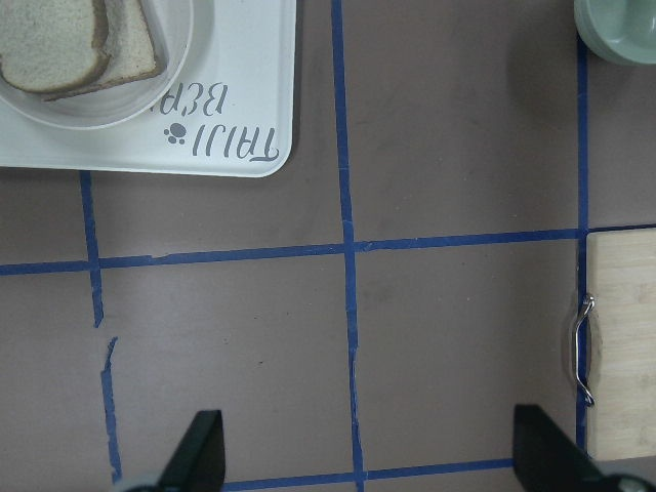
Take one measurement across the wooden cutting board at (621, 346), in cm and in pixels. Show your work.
Actual span ≈ 23.6 cm
Edges: (621, 231), (621, 458)
Span in pixels = 458 - 231 = 227 px
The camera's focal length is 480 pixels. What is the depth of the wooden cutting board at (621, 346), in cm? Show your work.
Depth = focal length × actual span / span in pixels = 480 × 23.6 / 227 = 49.9 cm
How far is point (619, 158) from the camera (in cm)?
46.7
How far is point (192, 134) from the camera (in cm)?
44.2
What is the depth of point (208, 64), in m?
0.437
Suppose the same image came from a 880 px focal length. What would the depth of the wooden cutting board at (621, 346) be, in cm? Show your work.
Depth = focal length × actual span / span in pixels = 880 × 23.6 / 227 = 91.5 cm
